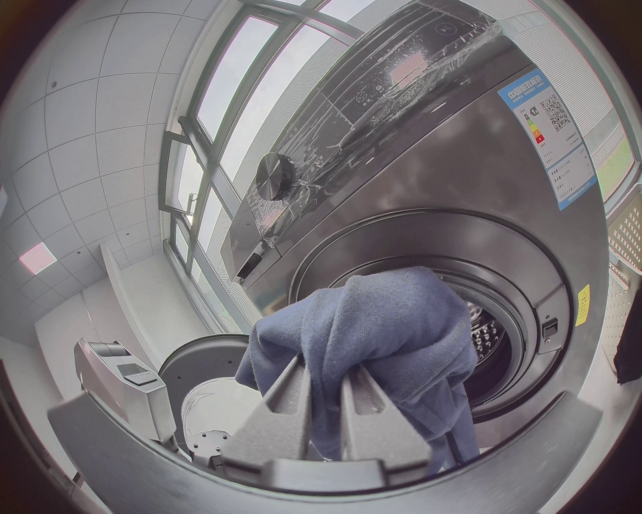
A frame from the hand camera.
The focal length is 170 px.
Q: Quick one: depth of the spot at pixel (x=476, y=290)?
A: The depth is 0.134 meters.
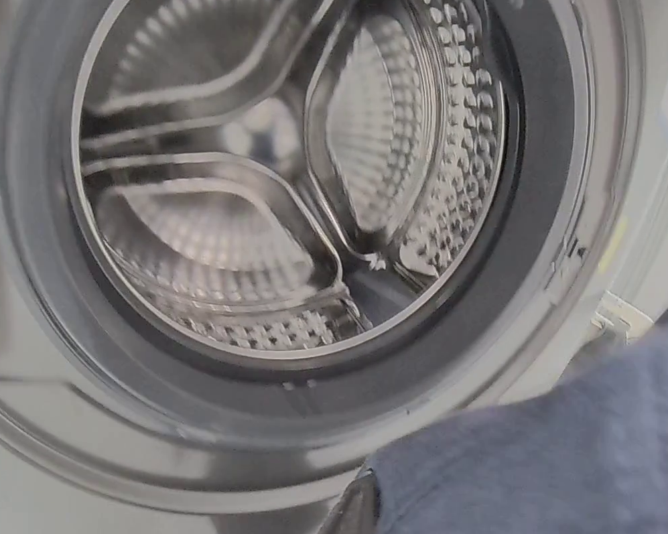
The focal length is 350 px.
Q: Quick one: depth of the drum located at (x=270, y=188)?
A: The depth is 0.426 meters.
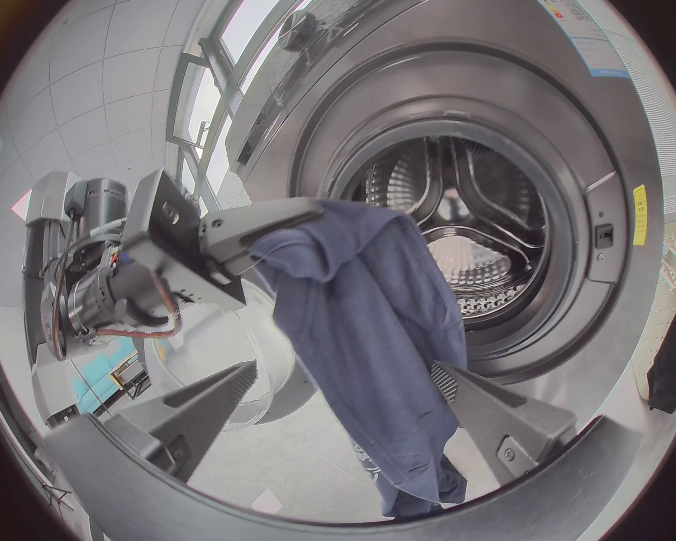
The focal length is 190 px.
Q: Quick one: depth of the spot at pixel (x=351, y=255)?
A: The depth is 0.116 meters.
